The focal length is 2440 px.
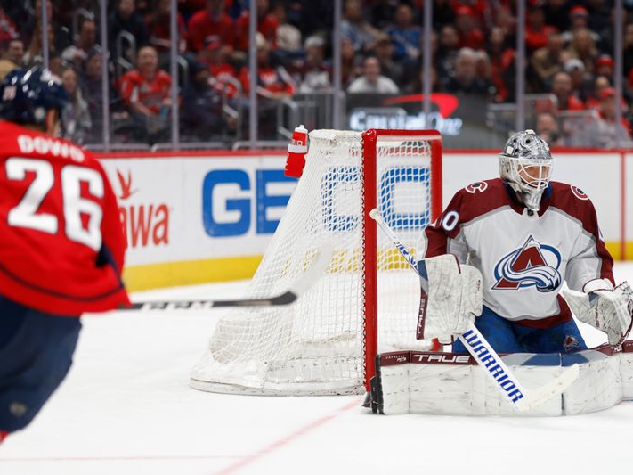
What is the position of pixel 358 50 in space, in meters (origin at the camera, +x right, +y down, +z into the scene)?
(0.34, -1.51, 19.69)

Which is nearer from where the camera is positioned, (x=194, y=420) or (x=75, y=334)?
(x=75, y=334)

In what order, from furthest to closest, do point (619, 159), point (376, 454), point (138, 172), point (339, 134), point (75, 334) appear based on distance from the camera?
point (619, 159) > point (138, 172) > point (339, 134) > point (376, 454) > point (75, 334)

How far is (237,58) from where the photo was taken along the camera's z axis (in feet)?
56.1

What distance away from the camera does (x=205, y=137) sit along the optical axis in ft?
51.1

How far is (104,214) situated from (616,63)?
14105 mm

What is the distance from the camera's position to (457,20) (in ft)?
68.1

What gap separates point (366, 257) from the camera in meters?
8.13

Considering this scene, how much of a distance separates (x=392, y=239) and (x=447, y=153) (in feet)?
29.5

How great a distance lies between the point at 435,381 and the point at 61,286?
3272mm

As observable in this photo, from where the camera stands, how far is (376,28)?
20.7m

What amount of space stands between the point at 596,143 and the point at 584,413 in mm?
10595

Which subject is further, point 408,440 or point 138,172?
point 138,172

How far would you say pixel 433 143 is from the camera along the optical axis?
8975mm

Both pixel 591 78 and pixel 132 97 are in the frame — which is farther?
pixel 591 78

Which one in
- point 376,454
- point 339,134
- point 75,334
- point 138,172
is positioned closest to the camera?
point 75,334

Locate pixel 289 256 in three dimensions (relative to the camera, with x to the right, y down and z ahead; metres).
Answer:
(-0.09, 0.07, 8.65)

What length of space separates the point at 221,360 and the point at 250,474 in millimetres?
2574

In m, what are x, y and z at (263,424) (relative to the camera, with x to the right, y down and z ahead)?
(-0.16, 0.57, 7.46)

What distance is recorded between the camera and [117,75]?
1464 cm

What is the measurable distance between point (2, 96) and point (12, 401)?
0.61 m

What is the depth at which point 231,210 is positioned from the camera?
1534 cm

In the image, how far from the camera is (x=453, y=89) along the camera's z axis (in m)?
18.5
